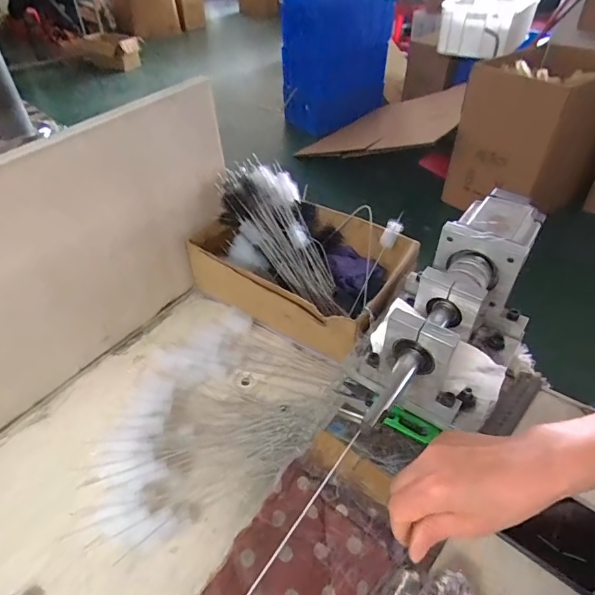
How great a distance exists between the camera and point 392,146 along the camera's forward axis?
220.4 cm

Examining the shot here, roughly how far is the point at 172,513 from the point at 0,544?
0.160 metres

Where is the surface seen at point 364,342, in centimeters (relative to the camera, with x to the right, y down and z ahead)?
(7.5, 5.0, 47.6)

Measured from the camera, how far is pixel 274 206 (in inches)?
24.71

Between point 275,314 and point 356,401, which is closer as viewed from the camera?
point 356,401

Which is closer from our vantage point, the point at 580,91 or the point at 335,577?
the point at 335,577

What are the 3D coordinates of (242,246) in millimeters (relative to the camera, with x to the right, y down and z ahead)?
(-81, -75, 626)

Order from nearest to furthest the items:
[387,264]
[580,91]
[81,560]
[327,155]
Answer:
[81,560] → [387,264] → [580,91] → [327,155]

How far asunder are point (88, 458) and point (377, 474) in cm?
29.1

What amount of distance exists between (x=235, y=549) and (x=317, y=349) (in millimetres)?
272

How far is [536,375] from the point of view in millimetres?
530

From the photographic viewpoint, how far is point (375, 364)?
427mm

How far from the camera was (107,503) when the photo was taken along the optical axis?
0.412 metres

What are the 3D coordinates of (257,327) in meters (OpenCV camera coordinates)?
(-0.056, 0.043, 0.599)

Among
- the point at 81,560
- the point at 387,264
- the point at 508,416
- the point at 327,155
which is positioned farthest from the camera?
the point at 327,155

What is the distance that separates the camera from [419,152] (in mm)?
2193

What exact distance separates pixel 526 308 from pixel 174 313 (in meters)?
1.396

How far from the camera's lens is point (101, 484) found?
0.420m

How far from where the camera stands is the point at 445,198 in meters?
2.243

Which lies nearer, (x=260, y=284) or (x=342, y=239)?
(x=260, y=284)

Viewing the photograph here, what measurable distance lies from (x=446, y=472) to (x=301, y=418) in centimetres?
22.5

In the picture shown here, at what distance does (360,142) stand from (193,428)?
2.139m

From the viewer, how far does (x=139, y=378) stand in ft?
1.722
